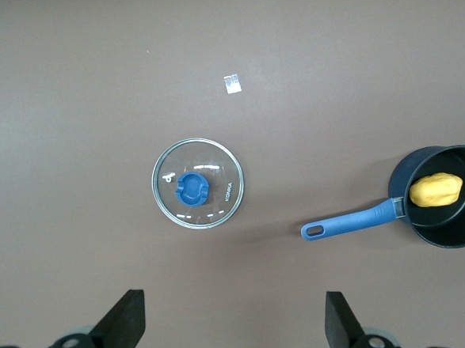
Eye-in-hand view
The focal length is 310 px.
The blue knob — depth (cm)? Round it. Write numbers in words. Fifty-three centimetres
Is the target, the blue knob, left or right of where the fingers are? Left
